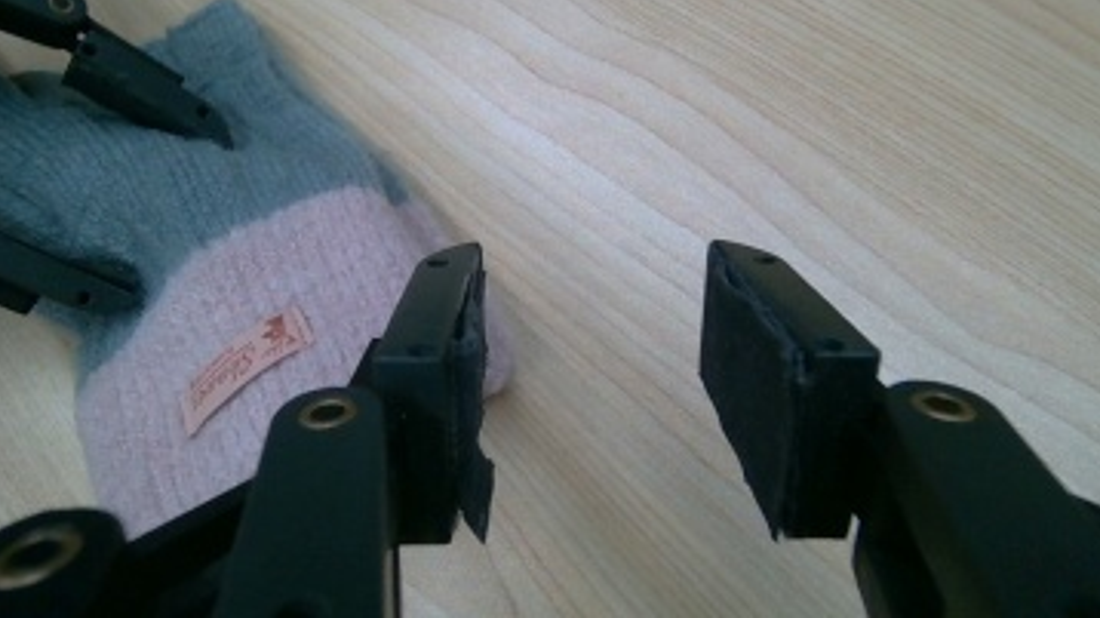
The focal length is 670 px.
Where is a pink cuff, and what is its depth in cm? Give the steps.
Pixel: (244, 373)
Endpoints: (94, 488), (388, 203)
Span in the image = √((388 − 94)² + (488 − 203)²) = 409 px
True span ≈ 9.3 cm
Distance from the camera = focal length × true span / span in the image = 670 × 9.3 / 409 = 15.2 cm
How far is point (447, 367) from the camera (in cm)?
7.3
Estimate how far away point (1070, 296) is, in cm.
16.4
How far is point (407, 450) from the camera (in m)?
0.07
